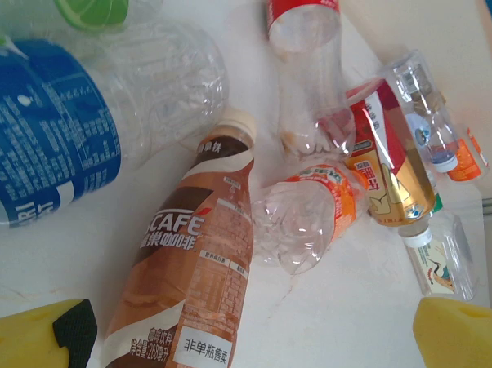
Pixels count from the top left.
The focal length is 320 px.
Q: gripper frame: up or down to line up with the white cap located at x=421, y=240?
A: Down.
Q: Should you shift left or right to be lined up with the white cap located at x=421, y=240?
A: Right.
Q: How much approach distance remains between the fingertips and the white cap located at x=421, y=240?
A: 220 millimetres.
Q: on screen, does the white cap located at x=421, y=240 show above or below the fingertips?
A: Above.
